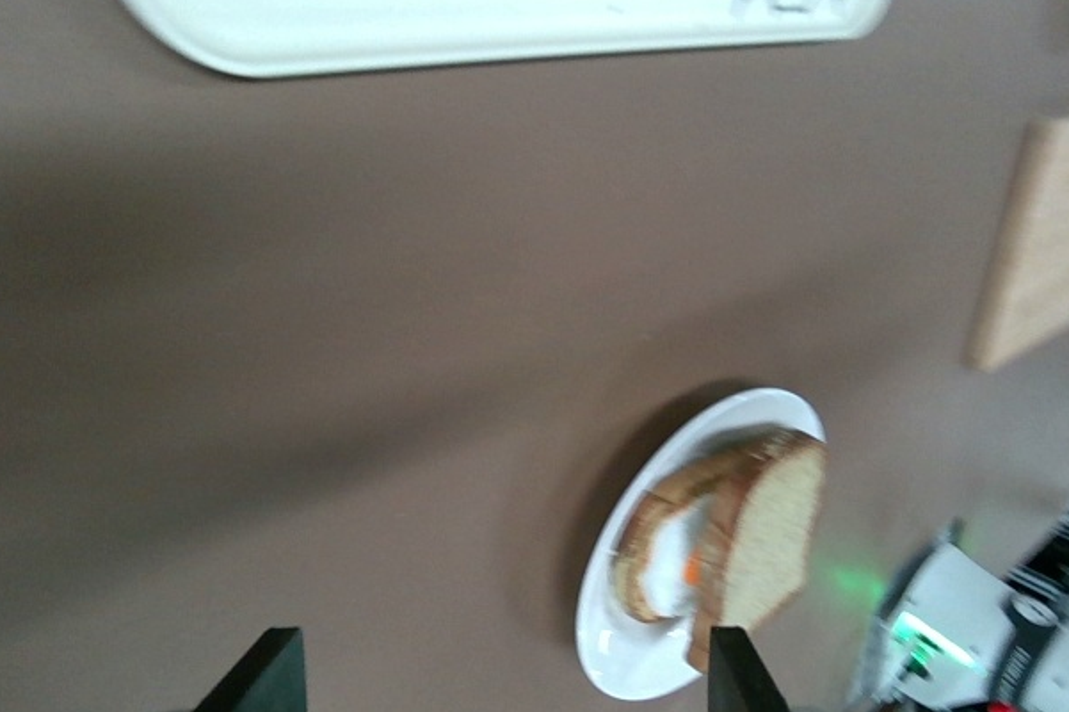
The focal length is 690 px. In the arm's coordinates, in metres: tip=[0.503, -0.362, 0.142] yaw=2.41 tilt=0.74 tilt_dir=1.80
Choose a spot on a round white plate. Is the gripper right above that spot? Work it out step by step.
Round white plate: at (630, 657)
Where the gripper would land: (301, 408)
Error right in the image ≈ 0.161 m
Error up in the image ≈ -0.232 m
Image right, in the arm's axes = (cos(yaw), sin(yaw)) = (cos(2.41), sin(2.41)) = (-0.744, 0.668)
Image up, in the arm's axes = (-sin(yaw), cos(yaw)) = (-0.668, -0.744)
Move = error right * image right + error up * image up = 0.161 * (-0.744, 0.668) + (-0.232) * (-0.668, -0.744) = (0.035, 0.280) m
Goal = tip + move = (0.503, -0.362) + (0.035, 0.280) = (0.538, -0.082) m
Length of the move = sqrt(0.035^2 + 0.280^2) = 0.282 m
Lined up (within 0.02 m)? 0.282 >= 0.02, so no
